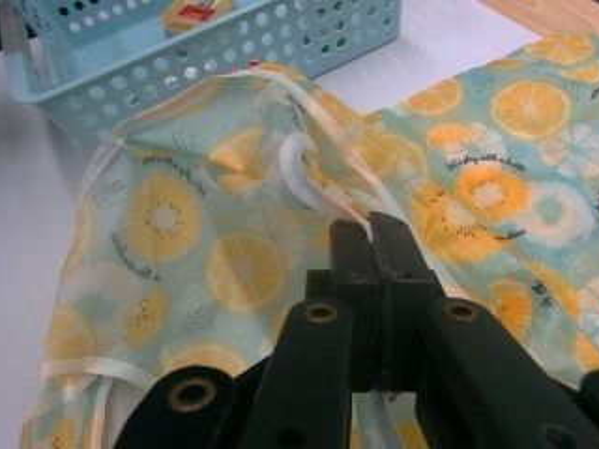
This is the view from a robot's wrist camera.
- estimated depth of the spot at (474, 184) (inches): 10.0
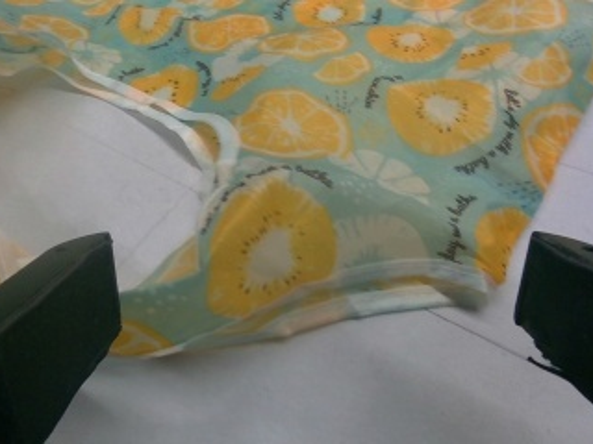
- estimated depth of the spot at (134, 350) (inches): 4.8
